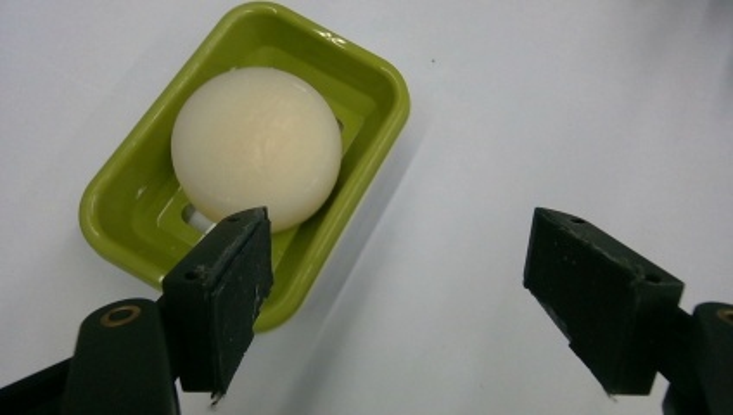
The soap — depth in cm? Digits only. 14.1
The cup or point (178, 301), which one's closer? not in this picture
